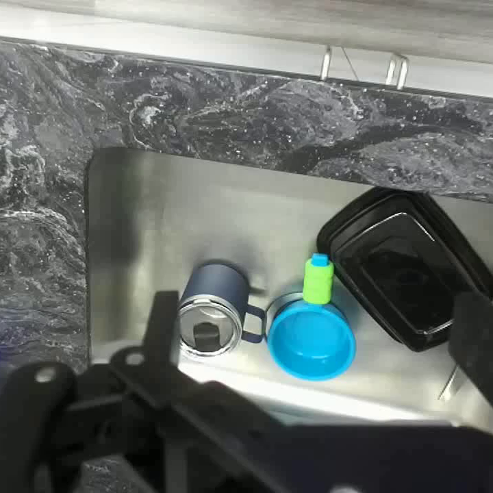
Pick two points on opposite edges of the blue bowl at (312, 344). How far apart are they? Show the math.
Physical size ~ 11.9 cm
Edges: (268, 340), (355, 340)
Size in pixels = 355 - 268 = 87 px
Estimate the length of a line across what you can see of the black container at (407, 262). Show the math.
Physical size ~ 14.6 cm
Edges: (360, 303), (453, 224)
Size in pixels = sqrt((453 - 360)**2 + (303 - 224)**2) = 122 px
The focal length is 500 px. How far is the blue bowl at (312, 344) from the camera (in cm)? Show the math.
Depth = focal length * physical size / size in pixels = 500 * 11.9 / 87 = 68.4 cm
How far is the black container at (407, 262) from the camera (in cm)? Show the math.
Depth = focal length * physical size / size in pixels = 500 * 14.6 / 122 = 59.8 cm
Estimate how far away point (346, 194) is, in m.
0.62
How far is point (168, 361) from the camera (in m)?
0.12
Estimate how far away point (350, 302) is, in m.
0.69
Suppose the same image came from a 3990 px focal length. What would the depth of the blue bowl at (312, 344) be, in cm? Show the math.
Depth = focal length * physical size / size in pixels = 3990 * 11.9 / 87 = 545.8 cm
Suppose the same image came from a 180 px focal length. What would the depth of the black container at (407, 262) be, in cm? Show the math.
Depth = focal length * physical size / size in pixels = 180 * 14.6 / 122 = 21.5 cm
